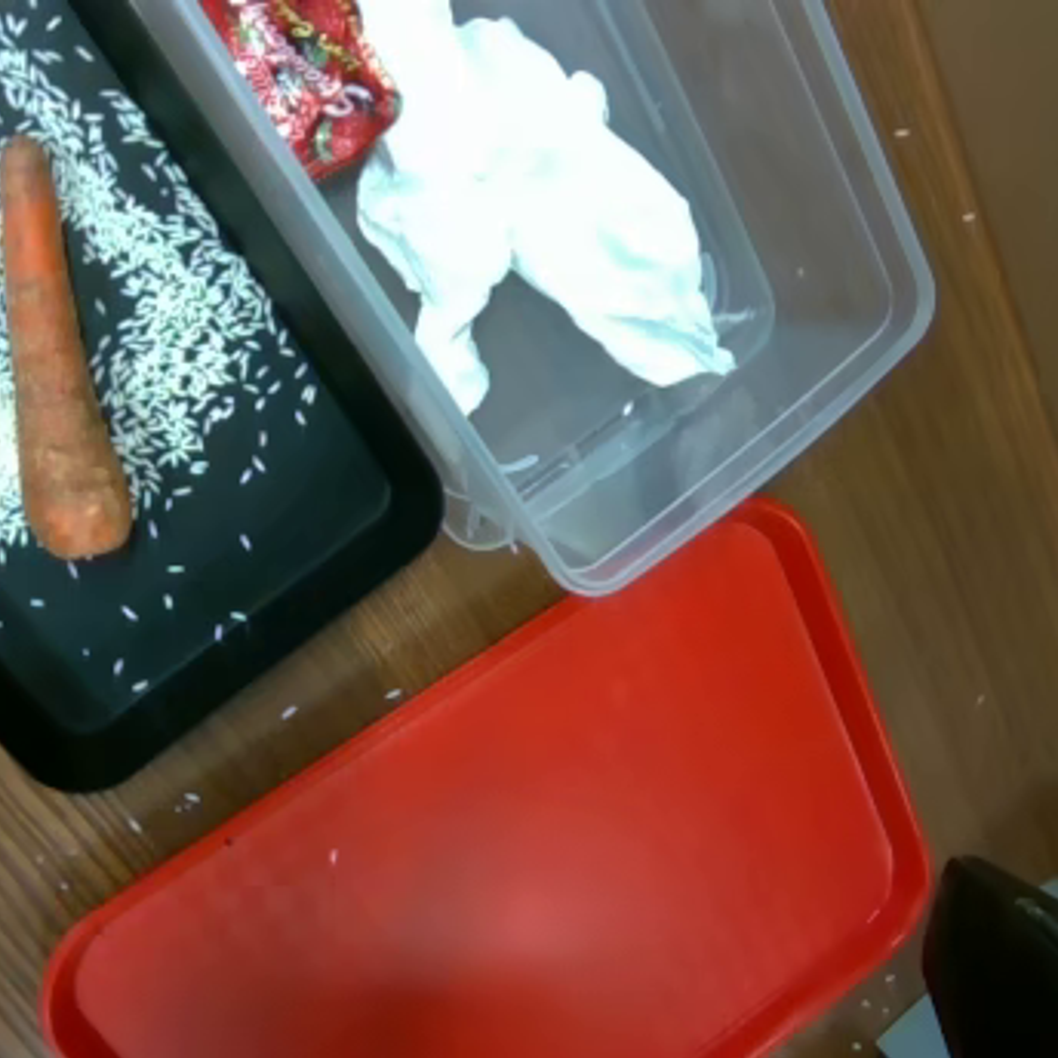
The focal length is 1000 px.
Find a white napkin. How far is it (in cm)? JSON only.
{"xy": [505, 186], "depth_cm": 37.5}
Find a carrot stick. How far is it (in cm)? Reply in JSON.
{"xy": [75, 509], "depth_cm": 34.3}
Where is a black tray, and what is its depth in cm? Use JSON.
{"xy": [336, 518], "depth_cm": 41.5}
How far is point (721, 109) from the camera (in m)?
0.41
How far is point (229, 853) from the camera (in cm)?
42.8
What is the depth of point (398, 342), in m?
0.31
